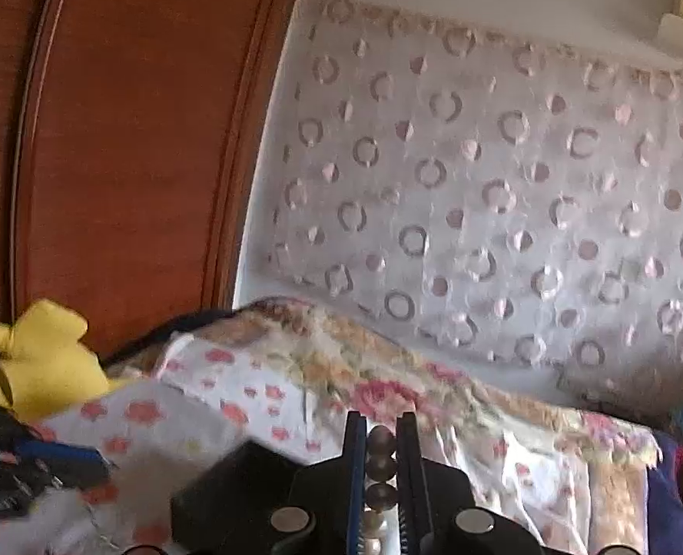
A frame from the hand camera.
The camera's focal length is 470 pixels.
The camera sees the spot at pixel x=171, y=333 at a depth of 1261 millimetres.
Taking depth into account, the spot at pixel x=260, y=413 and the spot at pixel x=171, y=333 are 399 millimetres apart.
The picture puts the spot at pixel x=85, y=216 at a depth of 971 millimetres.
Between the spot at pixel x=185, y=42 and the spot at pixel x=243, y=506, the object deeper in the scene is the spot at pixel x=185, y=42.
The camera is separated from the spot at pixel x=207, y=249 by 1451 millimetres.
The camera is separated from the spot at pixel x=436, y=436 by 1074 millimetres.
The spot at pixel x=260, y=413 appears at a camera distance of 1034 millimetres.
